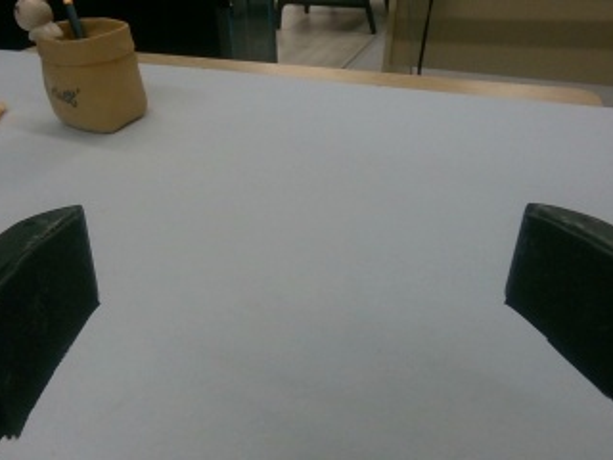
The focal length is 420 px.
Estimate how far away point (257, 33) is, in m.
1.995
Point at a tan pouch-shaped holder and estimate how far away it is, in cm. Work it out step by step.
Location: (94, 75)
Endpoints: (44, 86), (137, 65)
Apparent size = sqrt((137 - 44)^2 + (86 - 65)^2) = 95 px
True size ≈ 8.1 cm
Distance from the camera = focal length * true size / apparent size = 420 * 8.1 / 95 = 35.8 cm
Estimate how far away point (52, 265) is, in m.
0.074
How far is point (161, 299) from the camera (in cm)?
20.4
